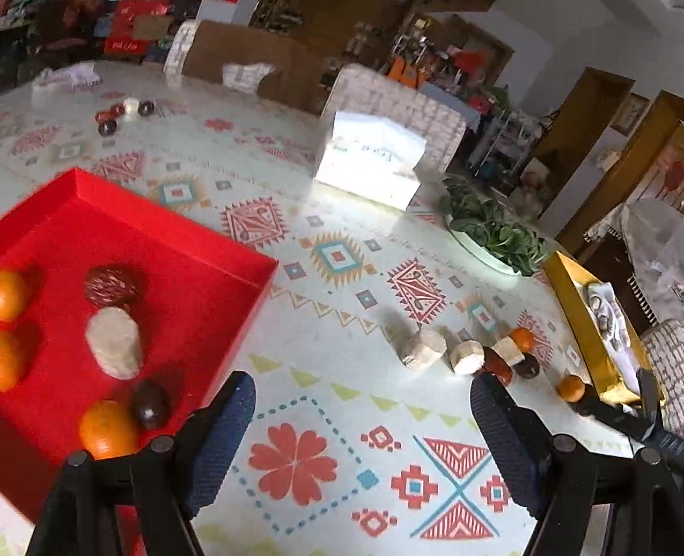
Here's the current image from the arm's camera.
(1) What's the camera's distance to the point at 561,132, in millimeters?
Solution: about 2805 millimeters
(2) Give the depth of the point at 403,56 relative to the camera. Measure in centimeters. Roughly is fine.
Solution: about 214 centimeters
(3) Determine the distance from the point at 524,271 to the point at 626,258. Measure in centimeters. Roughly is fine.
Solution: about 145 centimeters
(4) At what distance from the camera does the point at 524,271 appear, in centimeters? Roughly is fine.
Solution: about 43 centimeters
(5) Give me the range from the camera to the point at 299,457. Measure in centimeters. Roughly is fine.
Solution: about 18 centimeters
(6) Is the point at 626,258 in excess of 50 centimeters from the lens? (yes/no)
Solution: yes
